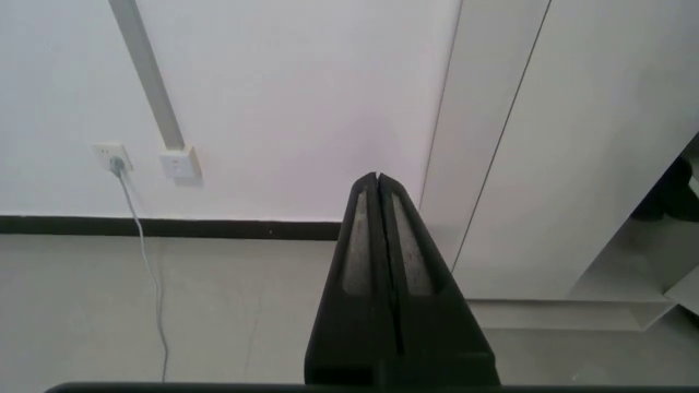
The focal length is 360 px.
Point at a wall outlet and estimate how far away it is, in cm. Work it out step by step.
Location: (178, 159)
Opposite edges: (164, 168), (197, 161)
Apparent size = sqrt((197 - 164)^2 + (168 - 161)^2) = 34 px
Actual size ≈ 6.4 cm
Distance from the camera = focal length * actual size / apparent size = 360 * 6.4 / 34 = 67.8 cm
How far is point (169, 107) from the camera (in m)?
0.604
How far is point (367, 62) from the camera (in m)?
0.565
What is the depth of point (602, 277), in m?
0.668
